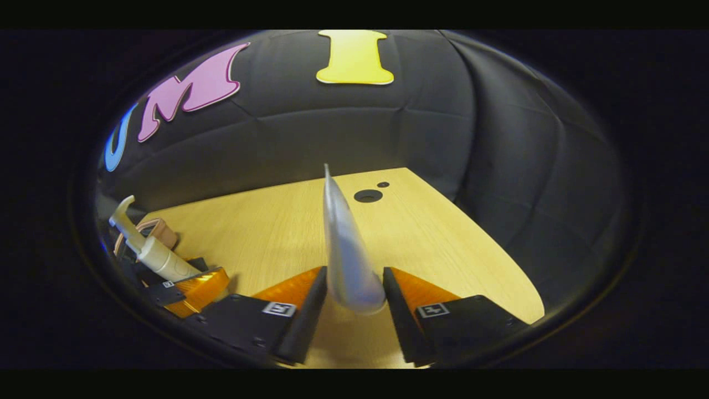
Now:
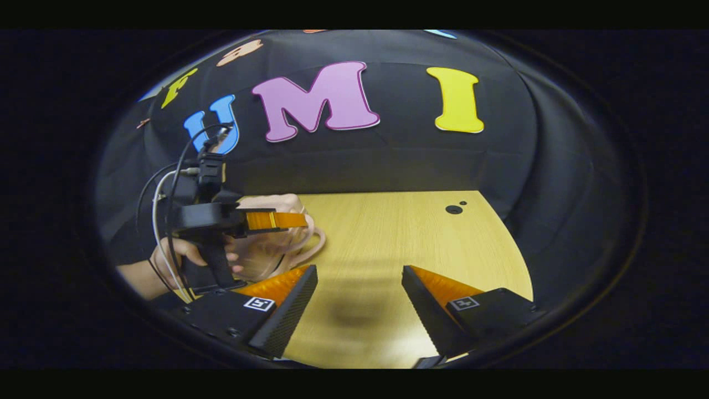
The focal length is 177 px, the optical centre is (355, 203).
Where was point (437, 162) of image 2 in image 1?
[329, 130]
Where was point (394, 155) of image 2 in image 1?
[262, 130]
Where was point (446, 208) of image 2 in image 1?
[356, 195]
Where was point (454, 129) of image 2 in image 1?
[347, 81]
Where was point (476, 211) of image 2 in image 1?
[405, 194]
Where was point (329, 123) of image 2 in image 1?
[185, 105]
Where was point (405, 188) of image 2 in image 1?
[292, 178]
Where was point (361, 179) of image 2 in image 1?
[231, 174]
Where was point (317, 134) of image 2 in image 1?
[175, 122]
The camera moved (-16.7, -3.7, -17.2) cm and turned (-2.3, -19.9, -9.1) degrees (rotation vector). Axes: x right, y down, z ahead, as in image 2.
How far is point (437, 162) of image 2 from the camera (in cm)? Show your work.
Match in image 1: (329, 130)
Lens distortion: too large to triangulate
Depth by eye ≈ 50.0 cm
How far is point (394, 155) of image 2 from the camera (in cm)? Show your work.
Match in image 1: (262, 130)
Lens distortion: too large to triangulate
Depth by eye ≈ 50.6 cm
